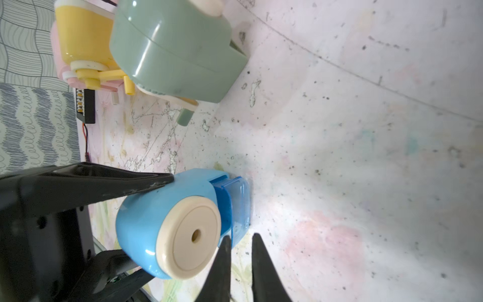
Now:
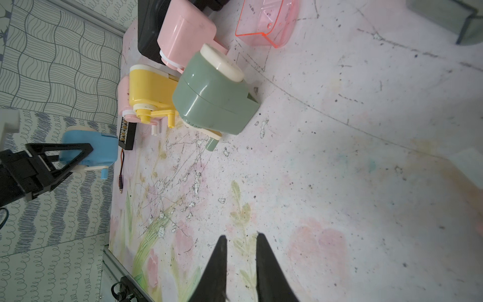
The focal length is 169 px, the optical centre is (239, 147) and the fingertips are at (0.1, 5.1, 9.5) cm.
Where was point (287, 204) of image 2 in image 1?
[285, 192]
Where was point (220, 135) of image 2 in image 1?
[196, 104]
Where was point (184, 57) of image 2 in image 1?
out of view
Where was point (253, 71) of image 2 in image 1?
[237, 6]
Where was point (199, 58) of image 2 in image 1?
out of view
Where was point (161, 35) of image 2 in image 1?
out of view
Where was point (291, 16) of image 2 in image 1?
out of view
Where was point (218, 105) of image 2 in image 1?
[184, 56]
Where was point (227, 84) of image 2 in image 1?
[196, 18]
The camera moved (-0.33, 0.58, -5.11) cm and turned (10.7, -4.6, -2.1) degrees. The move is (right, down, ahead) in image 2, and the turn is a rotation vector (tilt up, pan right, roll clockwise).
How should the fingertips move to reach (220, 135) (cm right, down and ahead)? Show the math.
In image 1: (196, 104)
Lens distortion: small
Without the rotation = (196, 104) rotated by (-10.7, 4.6, 2.1) degrees = (212, 136)
Disparity in x = 212 - 220 = -8 px, too small to triangulate
Estimated depth: about 21.9 cm
Right of the camera = (x - centre x) * depth / focal length = (220 - 239) * 21.9 / 169 = -2.5 cm
Down from the camera = (y - centre y) * depth / focal length = (135 - 147) * 21.9 / 169 = -1.6 cm
Offset = (right, down, depth) - fingertips = (-2.5, -1.6, 21.9) - (0.1, 5.1, 9.5) = (-2.6, -6.7, 12.4) cm
Would the fingertips close on that exact spot? no
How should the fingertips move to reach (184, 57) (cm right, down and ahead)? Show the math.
In image 1: out of view, so can't triangulate
Estimated depth: about 22.6 cm
Right of the camera: about -7.3 cm
Down from the camera: about -11.2 cm
Offset = (right, down, depth) - fingertips = (-7.3, -11.2, 22.6) - (0.1, 5.1, 9.5) = (-7.4, -16.3, 13.1) cm
Would the fingertips close on that exact spot? no
